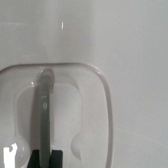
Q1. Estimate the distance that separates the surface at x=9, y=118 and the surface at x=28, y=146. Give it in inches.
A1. It comes to 1.0 inches.

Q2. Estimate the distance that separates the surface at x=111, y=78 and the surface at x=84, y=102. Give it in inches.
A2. It comes to 1.0 inches.

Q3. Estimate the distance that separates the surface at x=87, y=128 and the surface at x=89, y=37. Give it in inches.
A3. It comes to 2.6 inches.

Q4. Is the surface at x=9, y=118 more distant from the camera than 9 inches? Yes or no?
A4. No

